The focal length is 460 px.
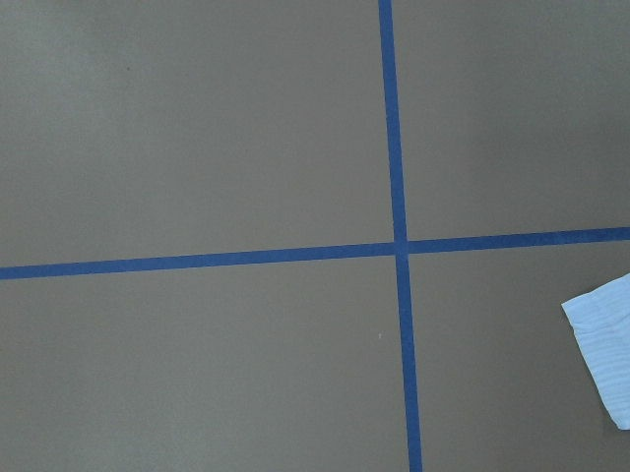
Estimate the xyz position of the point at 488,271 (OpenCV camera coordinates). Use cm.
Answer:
(13.3, 2.5, 35.1)

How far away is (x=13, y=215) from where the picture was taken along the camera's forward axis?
1.250 ft

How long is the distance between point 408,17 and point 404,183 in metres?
0.13

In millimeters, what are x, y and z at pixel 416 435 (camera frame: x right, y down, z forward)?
(78, 152, 353)

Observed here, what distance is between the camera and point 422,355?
0.35m

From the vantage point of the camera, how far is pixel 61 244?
1.239 feet

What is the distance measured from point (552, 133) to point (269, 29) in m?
0.23

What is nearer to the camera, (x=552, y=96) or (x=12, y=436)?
(x=552, y=96)

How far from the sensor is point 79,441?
14.75 inches

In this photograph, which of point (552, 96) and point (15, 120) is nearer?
point (552, 96)

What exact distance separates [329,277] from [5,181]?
283 mm

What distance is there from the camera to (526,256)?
1.144 feet

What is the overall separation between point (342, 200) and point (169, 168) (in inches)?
5.59

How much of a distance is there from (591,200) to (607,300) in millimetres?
76

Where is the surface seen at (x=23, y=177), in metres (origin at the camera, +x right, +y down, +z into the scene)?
(-0.244, -0.051, 0.381)

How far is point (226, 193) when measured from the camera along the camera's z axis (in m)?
0.37

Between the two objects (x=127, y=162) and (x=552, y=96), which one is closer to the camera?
(x=552, y=96)

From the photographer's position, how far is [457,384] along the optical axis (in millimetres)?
352

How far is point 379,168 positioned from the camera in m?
0.36

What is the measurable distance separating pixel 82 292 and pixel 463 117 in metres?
0.34

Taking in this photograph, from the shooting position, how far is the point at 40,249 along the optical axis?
379 millimetres
